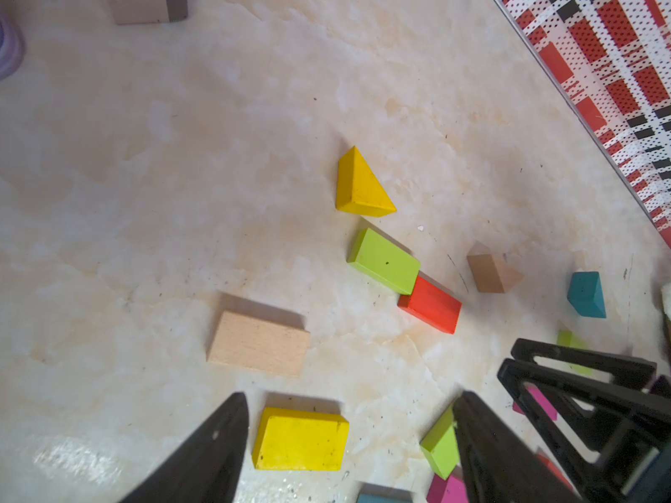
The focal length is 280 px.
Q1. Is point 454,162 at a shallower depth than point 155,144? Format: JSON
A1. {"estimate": false}

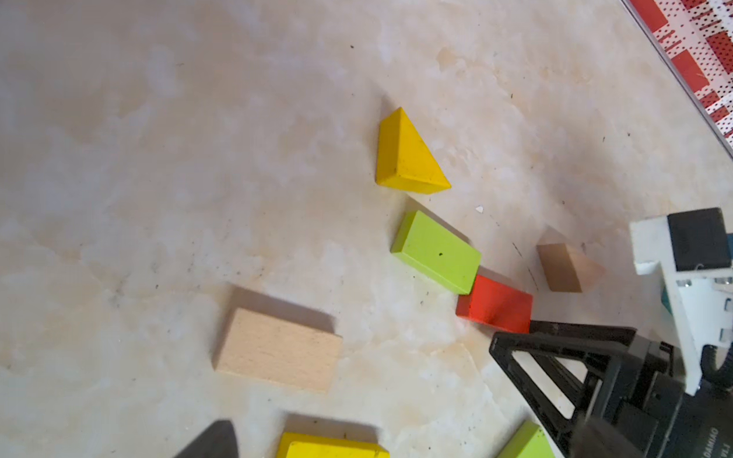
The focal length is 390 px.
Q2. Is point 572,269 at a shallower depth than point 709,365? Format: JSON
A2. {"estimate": false}

